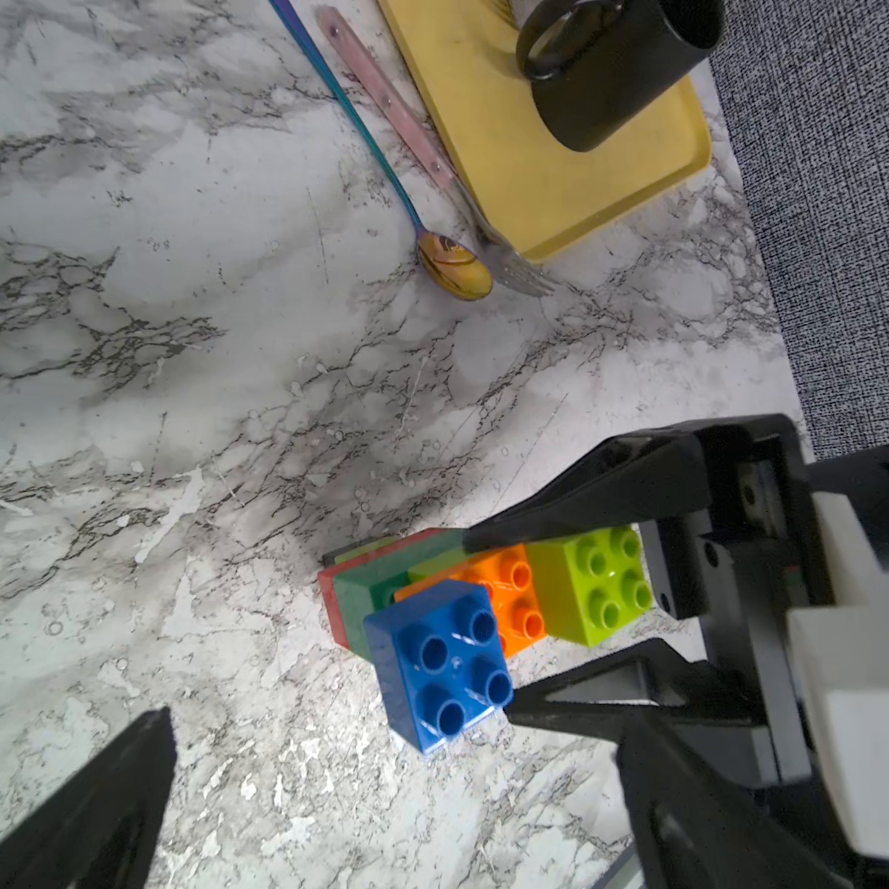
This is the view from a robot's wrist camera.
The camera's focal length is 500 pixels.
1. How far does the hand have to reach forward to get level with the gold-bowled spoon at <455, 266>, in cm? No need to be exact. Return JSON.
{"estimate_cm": 25}
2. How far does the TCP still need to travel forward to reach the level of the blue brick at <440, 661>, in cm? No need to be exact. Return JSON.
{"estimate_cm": 4}
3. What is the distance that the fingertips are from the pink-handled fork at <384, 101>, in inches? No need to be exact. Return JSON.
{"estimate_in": 13}
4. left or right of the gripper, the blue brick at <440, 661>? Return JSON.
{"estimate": "right"}
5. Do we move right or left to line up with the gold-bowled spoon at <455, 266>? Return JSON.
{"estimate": "right"}
